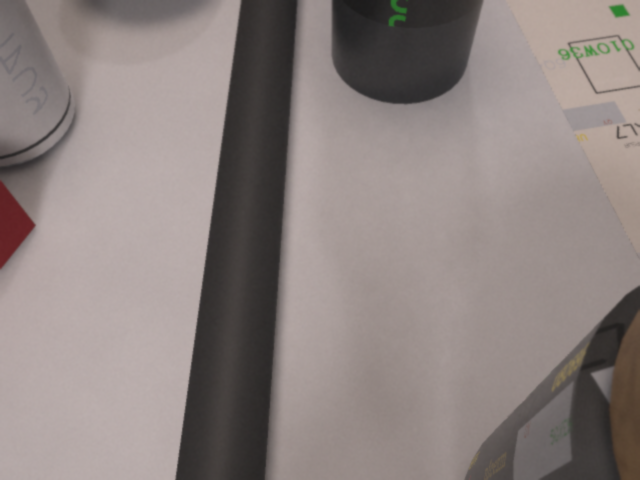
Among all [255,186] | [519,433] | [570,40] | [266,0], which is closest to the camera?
[519,433]

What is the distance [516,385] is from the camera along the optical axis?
0.652 ft

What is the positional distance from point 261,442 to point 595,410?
0.341 ft

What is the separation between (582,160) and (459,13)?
7.5cm

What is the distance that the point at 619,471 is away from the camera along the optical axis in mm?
83

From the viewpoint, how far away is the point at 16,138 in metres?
0.231

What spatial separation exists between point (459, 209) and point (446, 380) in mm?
66

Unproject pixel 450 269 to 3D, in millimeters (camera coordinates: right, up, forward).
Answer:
(46, -10, 220)

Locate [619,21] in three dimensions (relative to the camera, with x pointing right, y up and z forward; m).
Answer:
(0.136, 0.099, 0.282)

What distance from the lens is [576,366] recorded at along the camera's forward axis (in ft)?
0.332

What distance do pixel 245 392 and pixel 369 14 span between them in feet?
0.460

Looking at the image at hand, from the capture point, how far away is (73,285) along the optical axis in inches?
8.62

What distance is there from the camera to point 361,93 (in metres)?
0.262

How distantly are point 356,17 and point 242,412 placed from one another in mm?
148

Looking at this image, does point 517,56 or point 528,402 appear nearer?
point 528,402

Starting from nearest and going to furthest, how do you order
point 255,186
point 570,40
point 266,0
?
point 255,186
point 266,0
point 570,40

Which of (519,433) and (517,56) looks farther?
(517,56)

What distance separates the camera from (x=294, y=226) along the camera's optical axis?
230 mm

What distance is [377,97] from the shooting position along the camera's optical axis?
259 millimetres

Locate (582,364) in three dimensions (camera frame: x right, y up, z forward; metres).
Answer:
(0.042, -0.020, 0.098)

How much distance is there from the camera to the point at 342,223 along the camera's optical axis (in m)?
0.230
